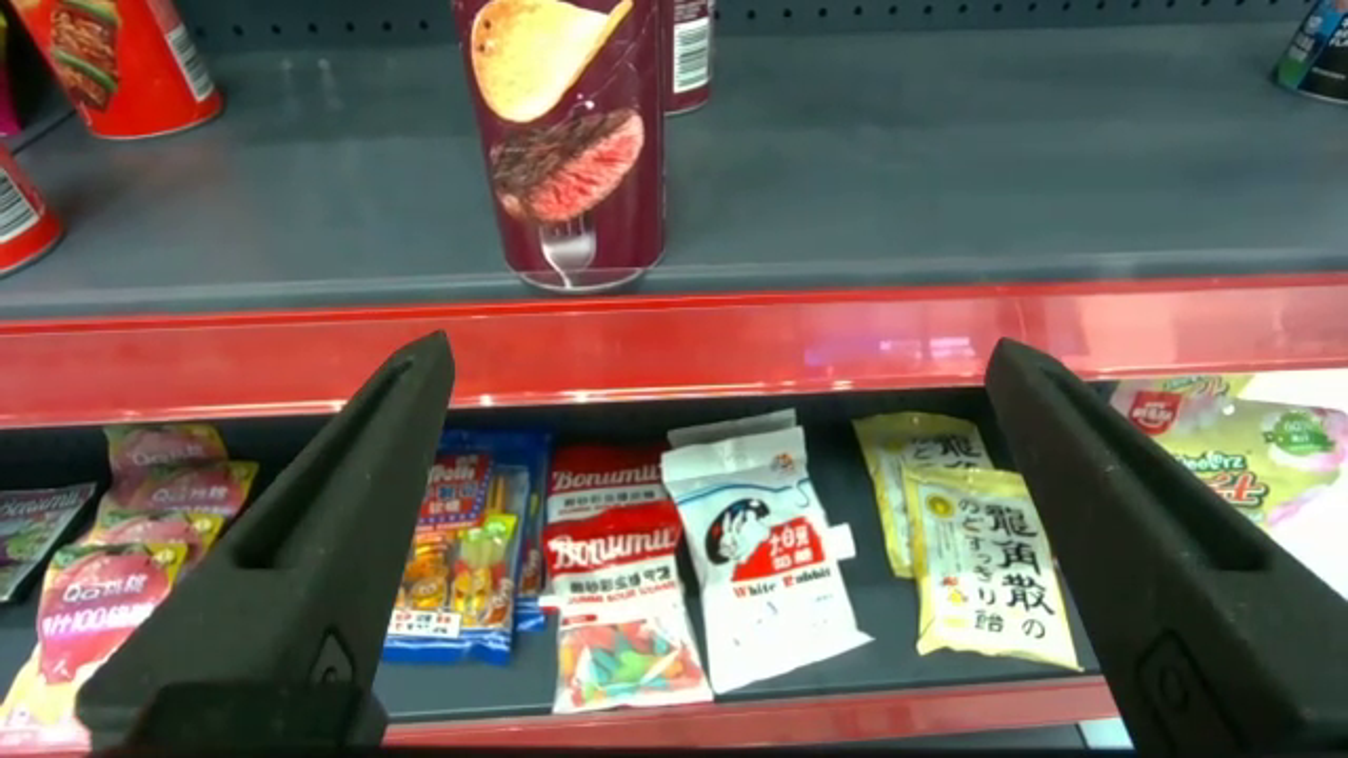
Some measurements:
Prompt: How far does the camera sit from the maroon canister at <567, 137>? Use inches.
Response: 8.6 inches.

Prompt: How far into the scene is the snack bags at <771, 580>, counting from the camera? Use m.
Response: 0.600 meters.

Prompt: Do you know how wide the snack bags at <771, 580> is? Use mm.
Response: 124 millimeters.

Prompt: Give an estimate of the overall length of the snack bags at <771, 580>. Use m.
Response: 0.240 meters.

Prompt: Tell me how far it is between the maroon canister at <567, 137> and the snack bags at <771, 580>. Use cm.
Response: 47.0 centimeters.

